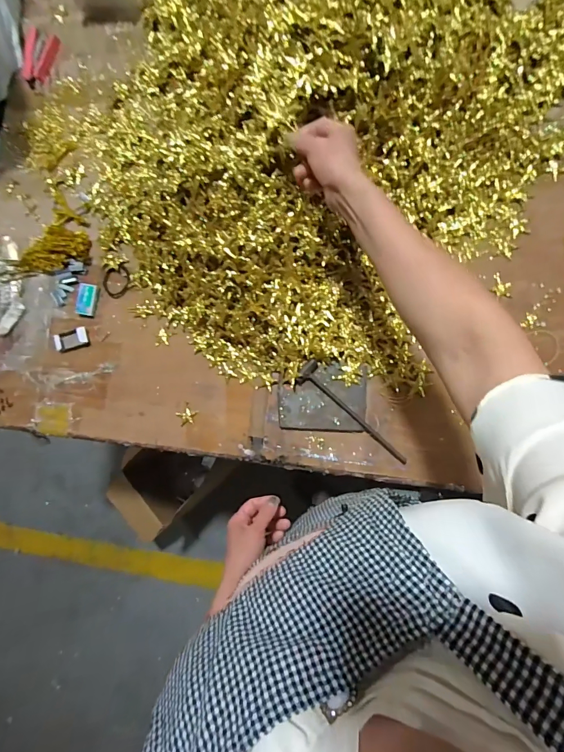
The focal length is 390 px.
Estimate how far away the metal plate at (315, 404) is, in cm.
58.6
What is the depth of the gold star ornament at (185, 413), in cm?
62.1
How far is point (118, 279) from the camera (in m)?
0.645
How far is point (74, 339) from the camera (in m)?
0.648
